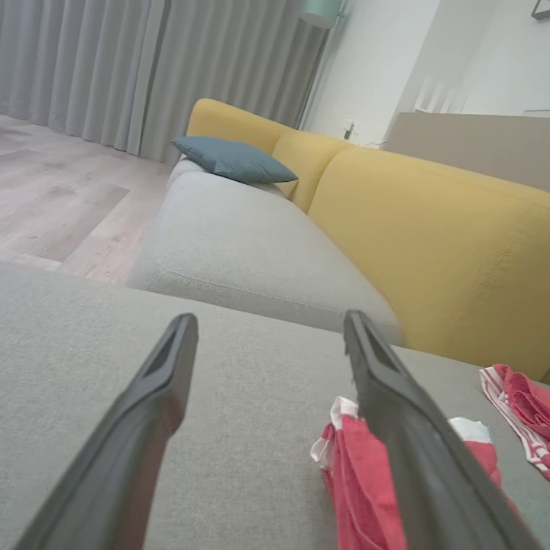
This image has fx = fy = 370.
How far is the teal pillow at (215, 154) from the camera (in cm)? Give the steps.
Actual size ≈ 65.1 cm
Endpoints: (172, 141), (297, 179)
Size in the image = √((297 - 172)² + (179 - 141)²) = 131 px
Distance from the camera = focal length · actual size / size in the image = 370 · 65.1 / 131 = 183.9 cm
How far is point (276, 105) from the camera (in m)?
3.553
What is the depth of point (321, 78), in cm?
324.8
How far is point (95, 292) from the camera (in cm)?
43.8
